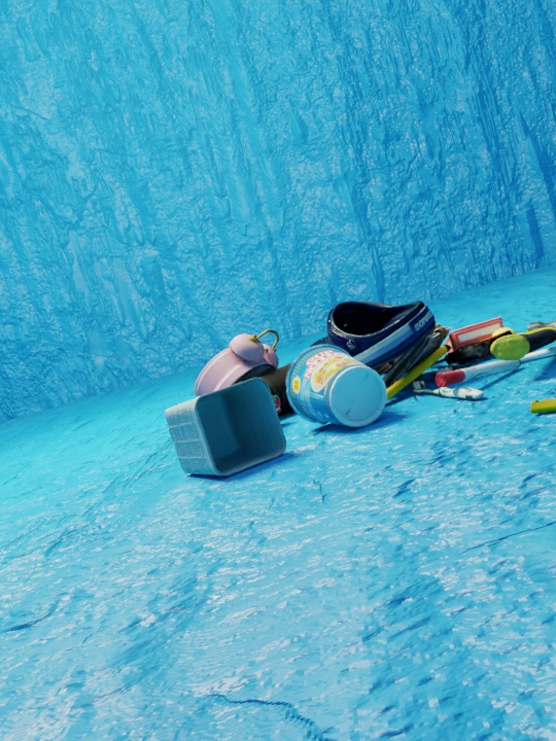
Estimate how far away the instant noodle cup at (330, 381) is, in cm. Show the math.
Edge pixels: (286, 386), (386, 386)
True span parallel to the image plane ≈ 11.7 cm
Span in the image = 386 - 286 = 100 px
Focal length ≈ 940 px
Distance = focal length × true span / span in the image = 940 × 11.7 / 100 = 110.0 cm
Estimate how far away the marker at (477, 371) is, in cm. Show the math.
Edge pixels: (433, 381), (519, 361)
True span parallel to the image plane ≈ 10.5 cm
Span in the image = √((519 - 433)² + (381 - 361)²) = 88 px
Distance = focal length × true span / span in the image = 940 × 10.5 / 88 = 112.2 cm
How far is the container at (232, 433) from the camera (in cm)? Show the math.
Edge pixels: (175, 447), (277, 413)
True span parallel to the image plane ≈ 12.0 cm
Span in the image = √((277 - 175)² + (447 - 413)²) = 108 px
Distance = focal length × true span / span in the image = 940 × 12.0 / 108 = 104.4 cm
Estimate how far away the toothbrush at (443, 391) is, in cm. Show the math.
Edge pixels: (411, 386), (483, 395)
True span parallel to the image plane ≈ 8.5 cm
Span in the image = √((483 - 411)² + (395 - 386)²) = 73 px
Distance = focal length × true span / span in the image = 940 × 8.5 / 73 = 109.5 cm
